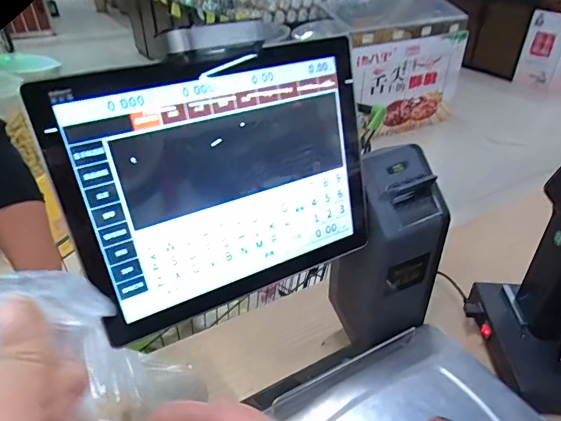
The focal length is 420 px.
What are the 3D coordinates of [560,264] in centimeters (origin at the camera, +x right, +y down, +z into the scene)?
(47.8, 9.2, 70.5)

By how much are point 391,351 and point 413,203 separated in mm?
235

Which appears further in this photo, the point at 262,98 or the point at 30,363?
the point at 262,98

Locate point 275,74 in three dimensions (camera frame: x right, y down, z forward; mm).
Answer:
(-5, -149, 460)

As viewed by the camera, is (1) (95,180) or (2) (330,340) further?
(2) (330,340)

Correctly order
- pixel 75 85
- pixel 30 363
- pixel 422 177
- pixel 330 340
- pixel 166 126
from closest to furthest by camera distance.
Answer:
pixel 30 363 < pixel 75 85 < pixel 166 126 < pixel 422 177 < pixel 330 340

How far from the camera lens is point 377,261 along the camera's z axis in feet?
1.996

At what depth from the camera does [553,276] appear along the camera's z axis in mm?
732

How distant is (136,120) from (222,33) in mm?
117

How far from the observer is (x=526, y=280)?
774 mm

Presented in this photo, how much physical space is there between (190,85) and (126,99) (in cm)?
6.5

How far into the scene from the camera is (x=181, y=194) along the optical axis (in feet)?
3.000

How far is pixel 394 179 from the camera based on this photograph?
0.588 meters

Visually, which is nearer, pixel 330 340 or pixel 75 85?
pixel 75 85

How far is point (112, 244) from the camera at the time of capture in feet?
1.376

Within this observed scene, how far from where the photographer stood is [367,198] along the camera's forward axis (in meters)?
0.567

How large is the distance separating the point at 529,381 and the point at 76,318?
711 mm

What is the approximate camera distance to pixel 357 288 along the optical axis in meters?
0.665

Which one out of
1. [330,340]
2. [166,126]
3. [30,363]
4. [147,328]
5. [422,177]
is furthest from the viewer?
[330,340]

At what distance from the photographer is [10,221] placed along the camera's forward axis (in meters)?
0.606

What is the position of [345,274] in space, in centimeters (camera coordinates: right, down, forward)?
(10.4, 10.2, 65.9)

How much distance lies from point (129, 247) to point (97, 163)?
3.55 inches

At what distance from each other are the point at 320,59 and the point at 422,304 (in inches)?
16.78
